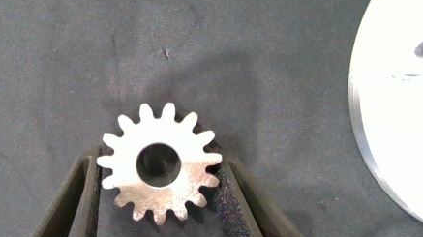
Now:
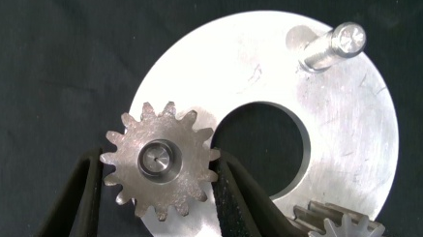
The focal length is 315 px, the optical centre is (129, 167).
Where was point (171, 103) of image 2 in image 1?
moved
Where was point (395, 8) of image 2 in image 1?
out of view
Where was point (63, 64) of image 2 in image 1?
out of view
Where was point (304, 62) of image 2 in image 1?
out of view
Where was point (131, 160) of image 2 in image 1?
moved
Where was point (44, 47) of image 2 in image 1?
out of view
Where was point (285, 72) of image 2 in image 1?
out of view
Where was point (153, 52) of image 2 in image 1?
out of view
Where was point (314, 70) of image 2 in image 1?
out of view
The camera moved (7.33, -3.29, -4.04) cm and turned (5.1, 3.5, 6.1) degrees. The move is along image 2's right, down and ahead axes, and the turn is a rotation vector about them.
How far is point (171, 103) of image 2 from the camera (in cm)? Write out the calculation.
Match in image 1: it moved, so can't triangulate
Estimated depth: about 10.8 cm
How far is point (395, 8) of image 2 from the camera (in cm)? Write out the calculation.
Match in image 1: out of view, so can't triangulate
Estimated depth: about 15.7 cm
